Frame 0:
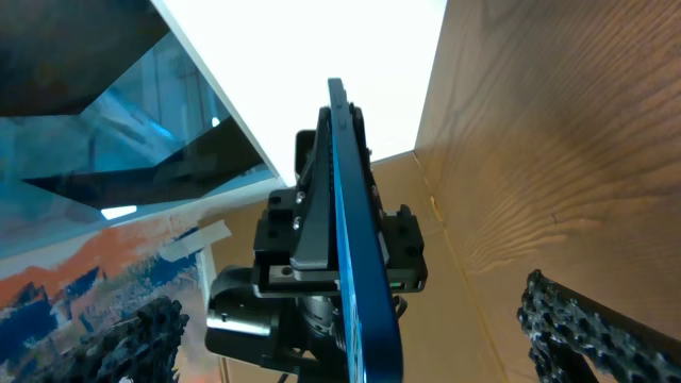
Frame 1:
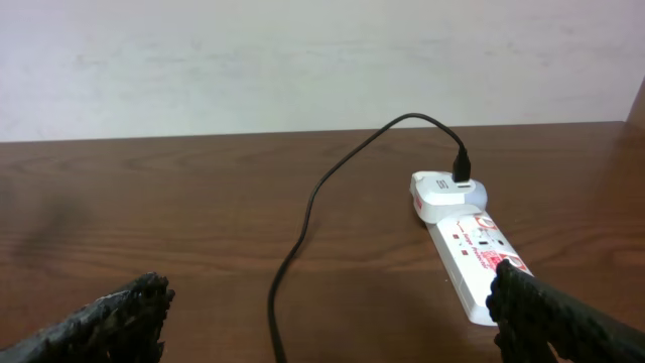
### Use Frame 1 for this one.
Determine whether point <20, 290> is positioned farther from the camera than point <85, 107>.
no

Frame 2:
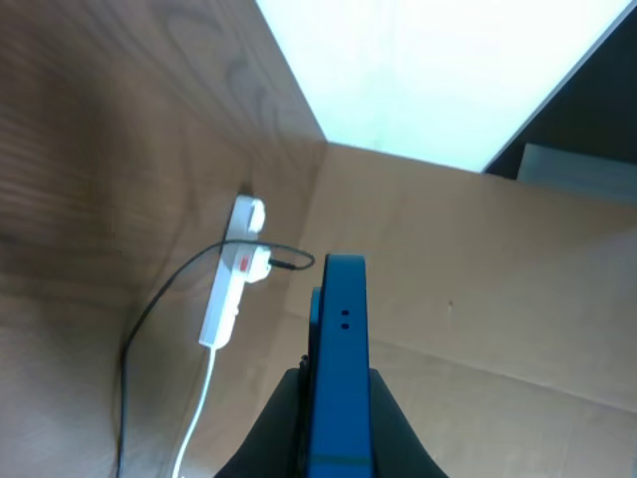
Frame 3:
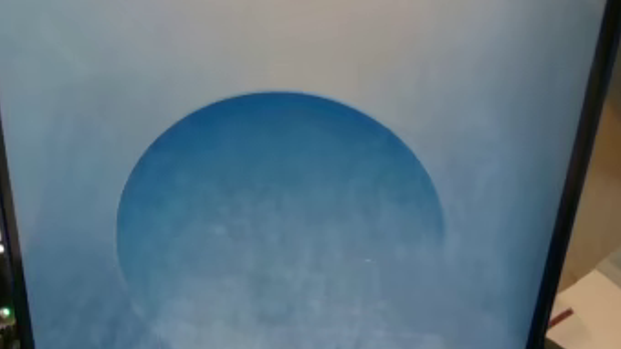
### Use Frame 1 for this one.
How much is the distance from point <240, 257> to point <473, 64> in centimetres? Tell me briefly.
Measured point to point, point <240, 257> and point <473, 64> are 49.5cm apart.

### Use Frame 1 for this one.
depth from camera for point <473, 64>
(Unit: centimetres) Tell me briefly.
The picture puts point <473, 64> at a depth of 55.7cm.

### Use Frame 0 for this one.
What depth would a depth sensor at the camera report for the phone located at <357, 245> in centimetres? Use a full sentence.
Looking through the camera, the phone located at <357, 245> is about 8.8cm away.

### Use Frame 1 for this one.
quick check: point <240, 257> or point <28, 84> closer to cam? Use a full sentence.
When point <240, 257> and point <28, 84> are compared by distance to the camera, the closer is point <240, 257>.

